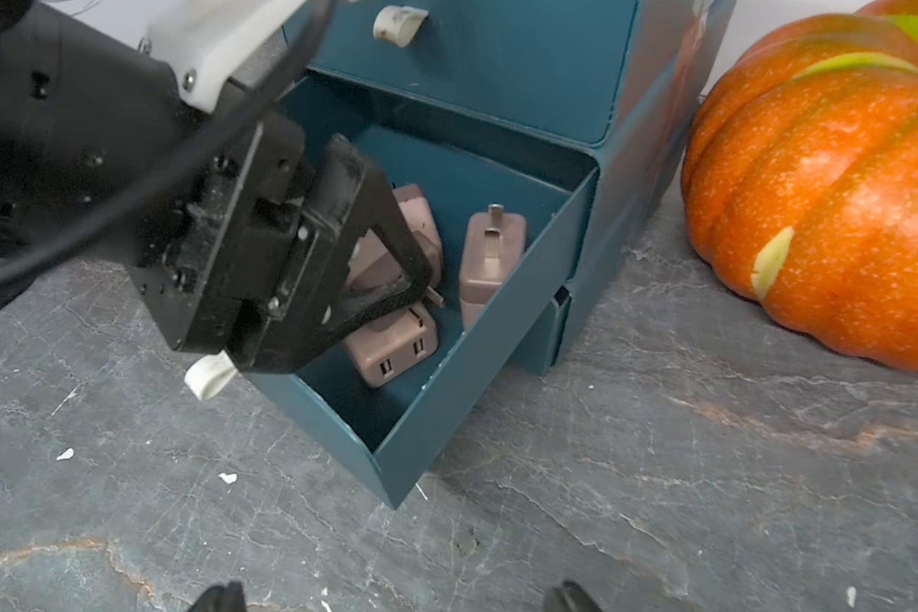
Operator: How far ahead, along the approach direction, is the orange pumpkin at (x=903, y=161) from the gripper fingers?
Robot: 17.1 cm
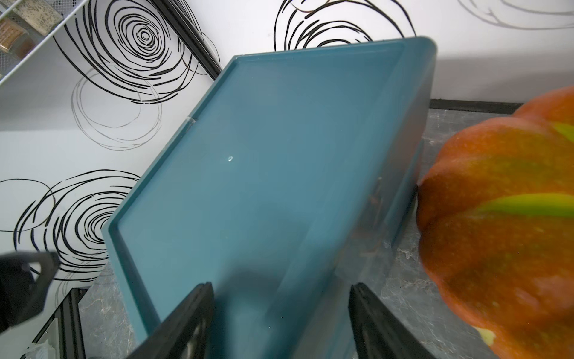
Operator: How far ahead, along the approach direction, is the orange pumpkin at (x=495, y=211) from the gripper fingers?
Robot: 5.5 cm
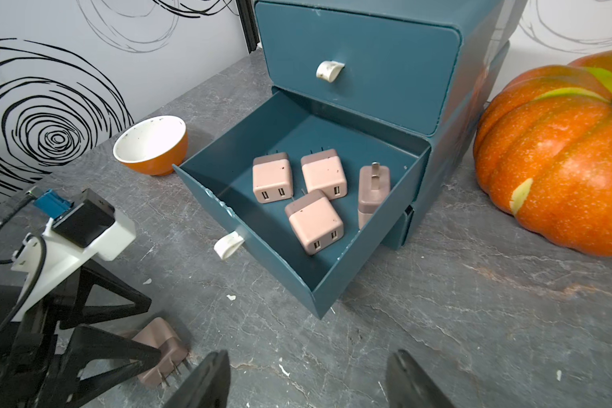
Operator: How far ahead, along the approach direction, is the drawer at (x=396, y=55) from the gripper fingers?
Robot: 15.3 cm
